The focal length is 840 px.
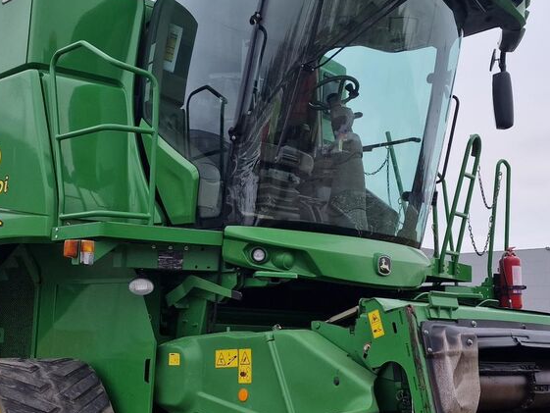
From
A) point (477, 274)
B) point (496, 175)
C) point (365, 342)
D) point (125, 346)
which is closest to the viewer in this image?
point (365, 342)

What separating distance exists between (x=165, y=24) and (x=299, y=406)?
2.38 m

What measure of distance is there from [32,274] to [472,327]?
99.4 inches

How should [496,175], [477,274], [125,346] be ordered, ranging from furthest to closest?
[477,274] > [496,175] > [125,346]

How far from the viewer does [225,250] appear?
13.5 ft

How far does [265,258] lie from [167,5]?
1.66m

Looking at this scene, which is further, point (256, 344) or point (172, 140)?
point (172, 140)

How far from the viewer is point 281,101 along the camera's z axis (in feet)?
14.0

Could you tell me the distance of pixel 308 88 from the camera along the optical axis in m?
4.30

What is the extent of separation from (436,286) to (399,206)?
980 mm

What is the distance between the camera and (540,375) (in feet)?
13.4

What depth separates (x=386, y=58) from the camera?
4527 millimetres

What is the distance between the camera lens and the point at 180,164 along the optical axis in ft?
14.3

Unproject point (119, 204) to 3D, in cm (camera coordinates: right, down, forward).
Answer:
(-82, -1, 441)

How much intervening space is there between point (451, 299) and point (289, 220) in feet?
3.16

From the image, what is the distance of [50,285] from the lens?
15.6ft

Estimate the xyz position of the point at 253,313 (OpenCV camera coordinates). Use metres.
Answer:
(-0.12, 0.60, 4.72)

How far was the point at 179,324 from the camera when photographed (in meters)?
4.33

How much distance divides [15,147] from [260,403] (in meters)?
1.94

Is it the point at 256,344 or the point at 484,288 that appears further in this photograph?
the point at 484,288

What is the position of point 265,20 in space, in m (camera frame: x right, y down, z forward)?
(-0.05, -0.94, 4.29)

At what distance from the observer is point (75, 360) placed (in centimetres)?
429

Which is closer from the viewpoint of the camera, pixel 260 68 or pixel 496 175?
pixel 260 68
